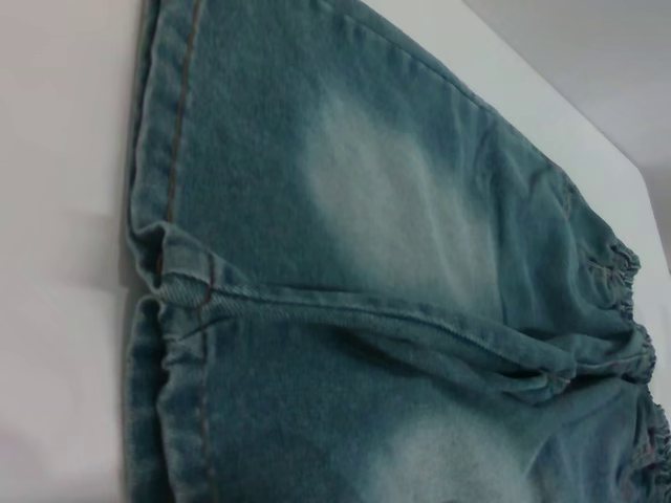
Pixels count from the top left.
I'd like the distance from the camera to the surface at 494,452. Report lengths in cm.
31.8 cm or so.

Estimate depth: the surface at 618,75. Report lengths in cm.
It's roughly 59.5 cm from the lens.

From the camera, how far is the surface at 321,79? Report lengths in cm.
29.8 cm.

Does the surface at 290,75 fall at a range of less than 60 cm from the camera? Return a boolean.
True

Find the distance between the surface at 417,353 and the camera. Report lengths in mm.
About 252 mm.

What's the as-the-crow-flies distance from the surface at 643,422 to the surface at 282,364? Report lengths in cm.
Looks like 37.9 cm.

